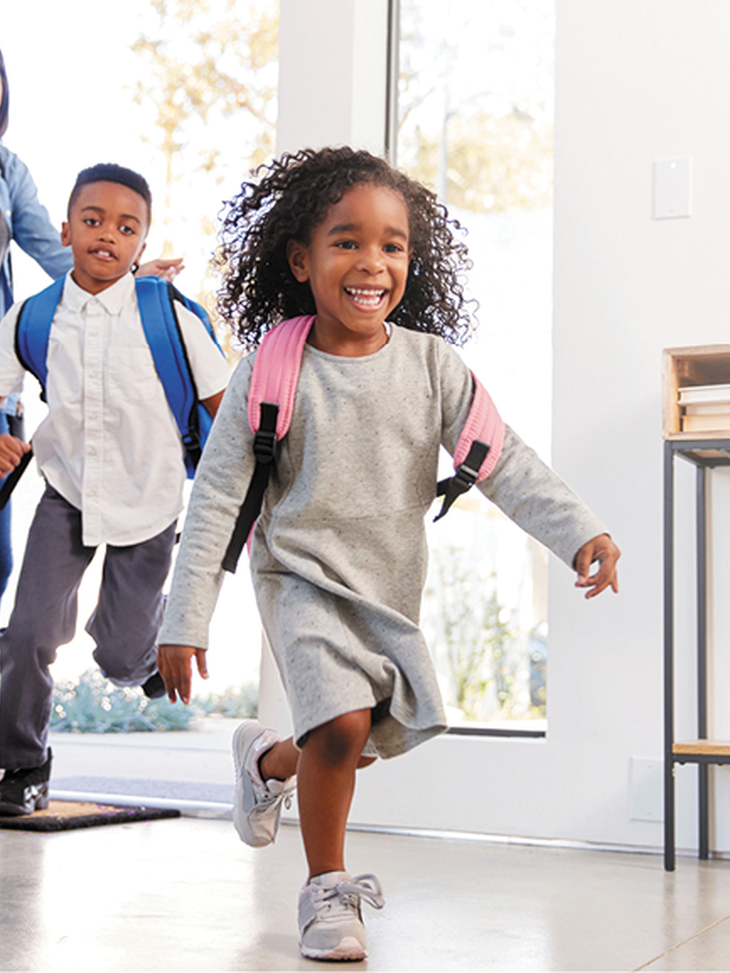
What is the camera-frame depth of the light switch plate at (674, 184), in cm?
254.9
